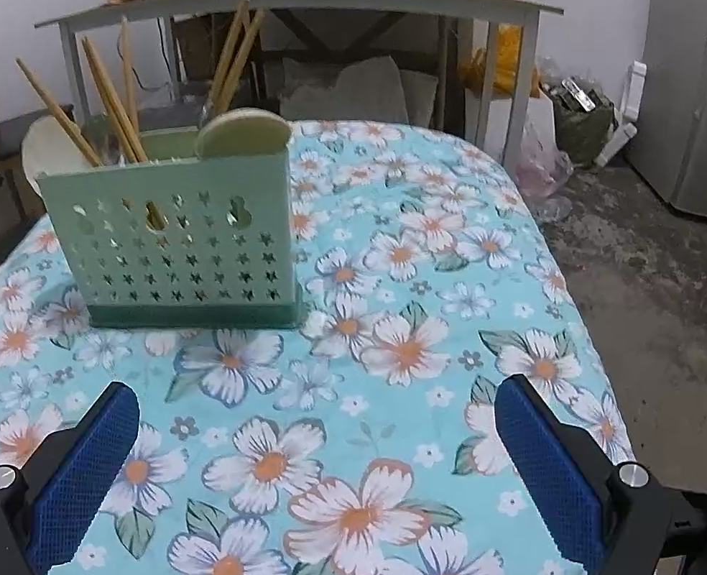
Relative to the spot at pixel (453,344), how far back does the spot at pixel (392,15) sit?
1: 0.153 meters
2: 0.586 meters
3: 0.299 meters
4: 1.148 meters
4: 1.148 meters
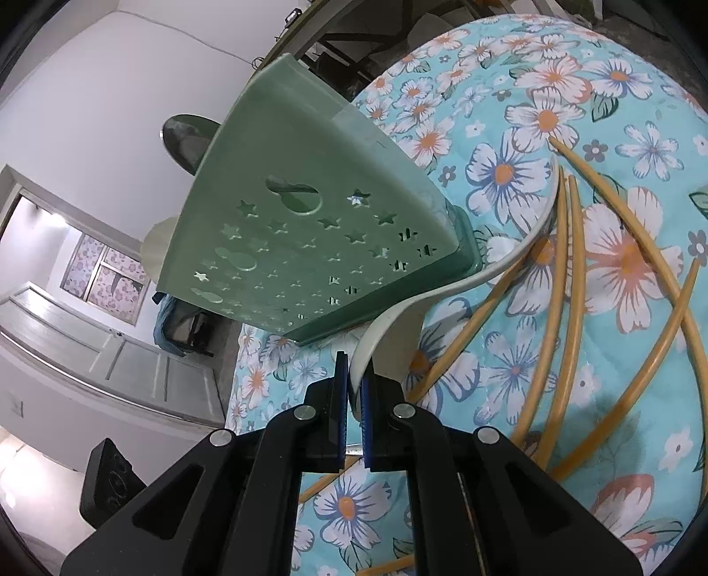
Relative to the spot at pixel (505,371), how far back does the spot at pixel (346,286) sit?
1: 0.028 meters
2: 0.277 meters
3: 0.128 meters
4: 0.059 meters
4: 0.059 meters
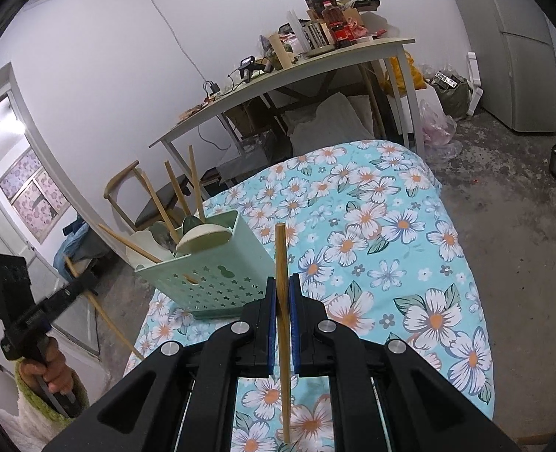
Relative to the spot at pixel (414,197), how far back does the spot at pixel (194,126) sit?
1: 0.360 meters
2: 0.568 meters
2: 0.568 meters
